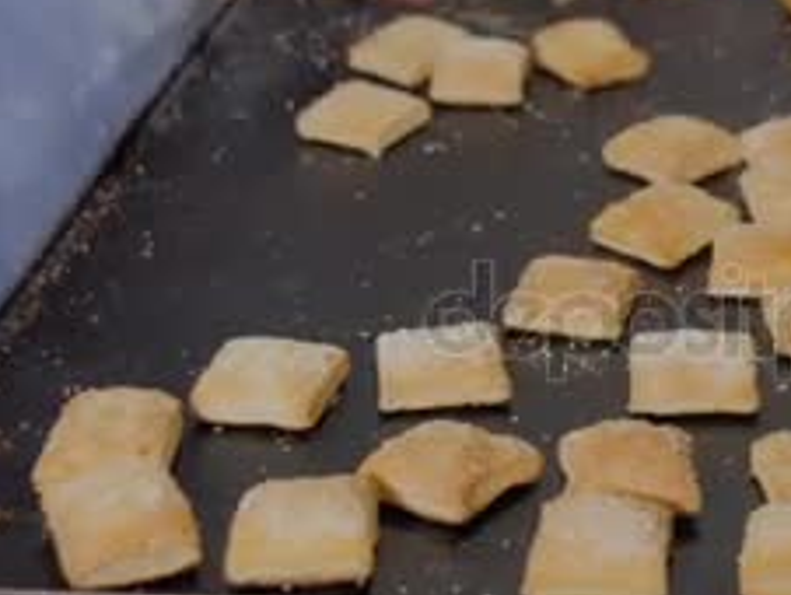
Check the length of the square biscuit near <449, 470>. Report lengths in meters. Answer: ~0.09 m.
